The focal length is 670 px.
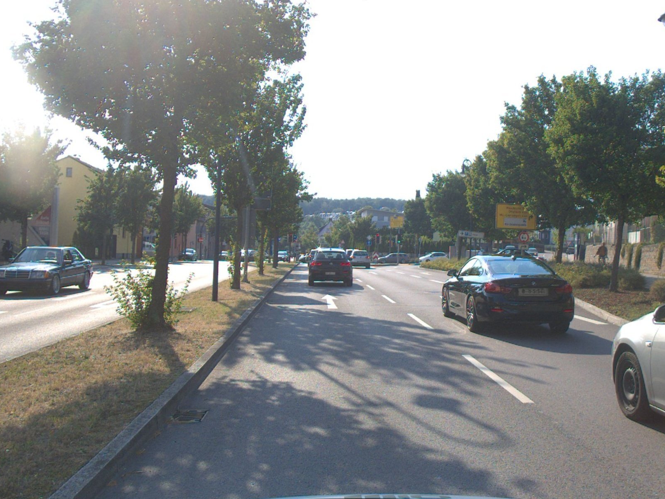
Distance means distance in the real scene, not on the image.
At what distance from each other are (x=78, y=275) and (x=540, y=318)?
15605mm

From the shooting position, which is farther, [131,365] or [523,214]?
[523,214]

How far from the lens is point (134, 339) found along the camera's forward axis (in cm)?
976

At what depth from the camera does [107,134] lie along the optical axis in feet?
31.2

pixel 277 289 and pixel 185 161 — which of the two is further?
pixel 277 289

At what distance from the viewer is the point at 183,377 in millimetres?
7284

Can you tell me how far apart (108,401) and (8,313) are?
409 inches

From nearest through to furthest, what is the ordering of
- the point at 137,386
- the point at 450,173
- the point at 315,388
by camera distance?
the point at 137,386, the point at 315,388, the point at 450,173

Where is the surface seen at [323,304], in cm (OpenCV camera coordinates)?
(-23, 141, 1804)

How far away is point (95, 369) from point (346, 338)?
4750mm

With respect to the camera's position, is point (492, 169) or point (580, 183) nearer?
point (580, 183)

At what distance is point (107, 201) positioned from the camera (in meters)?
49.3

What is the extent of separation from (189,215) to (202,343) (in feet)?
233

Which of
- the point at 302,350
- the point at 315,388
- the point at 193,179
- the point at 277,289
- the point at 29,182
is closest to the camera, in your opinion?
the point at 315,388

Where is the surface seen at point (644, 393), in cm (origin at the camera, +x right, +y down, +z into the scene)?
(279, 123, 591)

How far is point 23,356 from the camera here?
27.4ft

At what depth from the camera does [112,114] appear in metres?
8.34

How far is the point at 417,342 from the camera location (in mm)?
10910

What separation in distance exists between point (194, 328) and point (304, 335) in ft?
6.12

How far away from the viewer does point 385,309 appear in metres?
16.9

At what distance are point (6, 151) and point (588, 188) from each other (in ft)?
86.9

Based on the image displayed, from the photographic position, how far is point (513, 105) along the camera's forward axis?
31.3m

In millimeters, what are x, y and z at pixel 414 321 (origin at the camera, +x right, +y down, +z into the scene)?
(1715, 1444, 14054)
